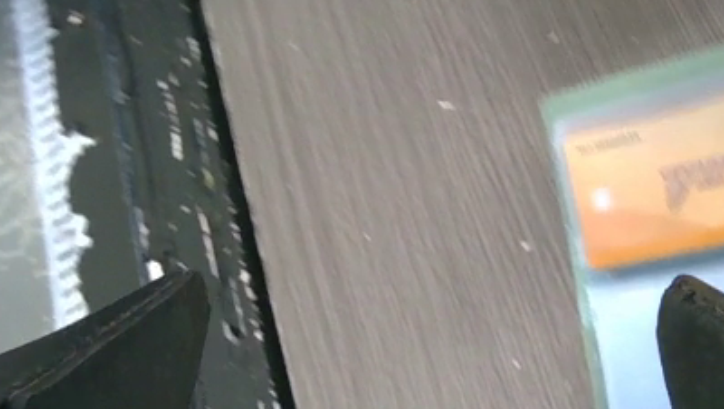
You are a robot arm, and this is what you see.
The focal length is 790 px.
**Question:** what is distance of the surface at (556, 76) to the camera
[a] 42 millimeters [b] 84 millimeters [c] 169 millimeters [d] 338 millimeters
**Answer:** d

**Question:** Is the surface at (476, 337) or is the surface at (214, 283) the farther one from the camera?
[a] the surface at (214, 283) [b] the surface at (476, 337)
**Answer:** a

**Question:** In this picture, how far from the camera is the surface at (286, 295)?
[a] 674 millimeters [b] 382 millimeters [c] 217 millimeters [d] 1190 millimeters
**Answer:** b

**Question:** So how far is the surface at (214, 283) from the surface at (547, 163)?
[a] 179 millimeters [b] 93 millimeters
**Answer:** a

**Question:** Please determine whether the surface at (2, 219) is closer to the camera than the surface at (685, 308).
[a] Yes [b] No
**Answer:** b

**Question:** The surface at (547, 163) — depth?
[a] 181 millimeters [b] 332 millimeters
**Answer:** b

